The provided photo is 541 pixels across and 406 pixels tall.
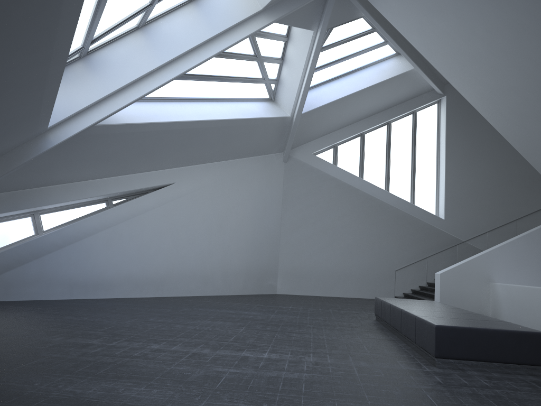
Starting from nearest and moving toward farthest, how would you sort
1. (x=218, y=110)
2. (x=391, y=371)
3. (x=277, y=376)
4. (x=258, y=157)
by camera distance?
1. (x=277, y=376)
2. (x=391, y=371)
3. (x=218, y=110)
4. (x=258, y=157)

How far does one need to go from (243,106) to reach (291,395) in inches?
532

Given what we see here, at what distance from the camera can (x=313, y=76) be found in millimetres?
18887

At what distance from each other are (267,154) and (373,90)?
525cm

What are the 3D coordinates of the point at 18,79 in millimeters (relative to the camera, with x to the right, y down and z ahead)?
(-3360, -1650, 6240)

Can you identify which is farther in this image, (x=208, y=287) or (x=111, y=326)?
(x=208, y=287)

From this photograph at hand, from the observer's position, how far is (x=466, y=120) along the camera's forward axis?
22.1 metres

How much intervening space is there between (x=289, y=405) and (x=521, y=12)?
8.26 metres

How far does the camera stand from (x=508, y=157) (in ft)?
73.3

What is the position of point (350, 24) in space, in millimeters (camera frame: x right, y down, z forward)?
(2975, -6692, 17532)

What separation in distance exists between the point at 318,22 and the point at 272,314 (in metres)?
9.41

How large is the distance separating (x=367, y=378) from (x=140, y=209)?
10162 millimetres

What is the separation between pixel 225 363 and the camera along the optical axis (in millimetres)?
5744

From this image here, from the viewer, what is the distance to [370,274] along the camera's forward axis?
20345mm

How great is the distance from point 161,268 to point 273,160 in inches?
282

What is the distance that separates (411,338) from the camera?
7.73 metres

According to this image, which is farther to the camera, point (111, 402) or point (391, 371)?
point (391, 371)

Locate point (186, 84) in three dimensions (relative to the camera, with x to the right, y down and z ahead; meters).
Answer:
(-2.63, -3.69, 14.65)

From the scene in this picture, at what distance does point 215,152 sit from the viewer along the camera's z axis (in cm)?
1648

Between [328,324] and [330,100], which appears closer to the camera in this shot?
[328,324]

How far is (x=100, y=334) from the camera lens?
7260 mm

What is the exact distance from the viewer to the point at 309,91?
19.3 m

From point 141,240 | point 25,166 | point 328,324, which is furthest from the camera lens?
point 141,240
